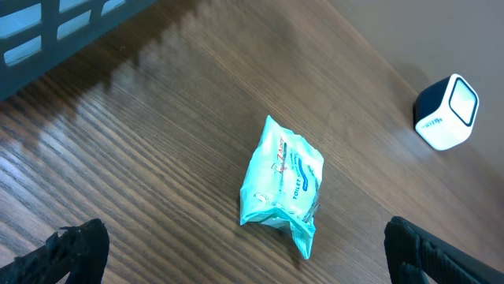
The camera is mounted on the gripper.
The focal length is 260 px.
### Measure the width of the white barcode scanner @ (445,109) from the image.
138 mm

